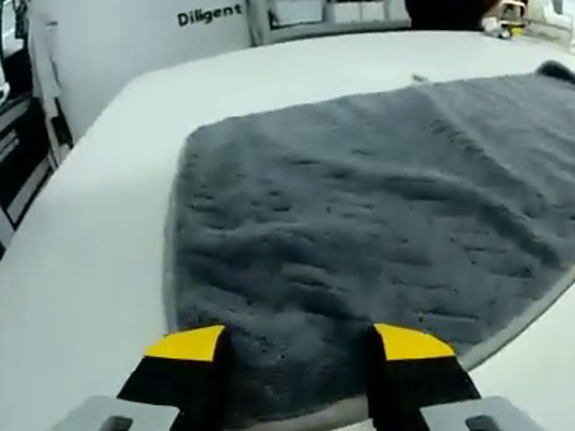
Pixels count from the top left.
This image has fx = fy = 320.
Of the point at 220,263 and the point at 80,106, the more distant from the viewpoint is the point at 80,106.
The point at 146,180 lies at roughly 290 millimeters from the camera.
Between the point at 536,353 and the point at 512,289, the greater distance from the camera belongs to the point at 512,289.
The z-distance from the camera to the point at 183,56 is 2262 millimeters.
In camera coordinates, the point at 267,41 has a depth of 1920 millimeters.
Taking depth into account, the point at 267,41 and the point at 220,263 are 2106 millimeters apart.
